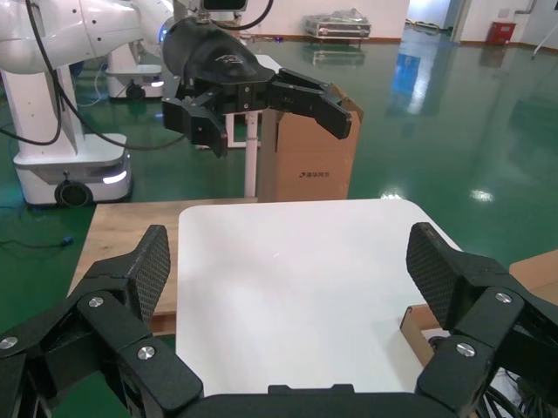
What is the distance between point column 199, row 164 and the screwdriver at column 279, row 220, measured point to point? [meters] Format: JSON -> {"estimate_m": null}
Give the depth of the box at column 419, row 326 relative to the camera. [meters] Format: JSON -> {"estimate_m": 0.60}
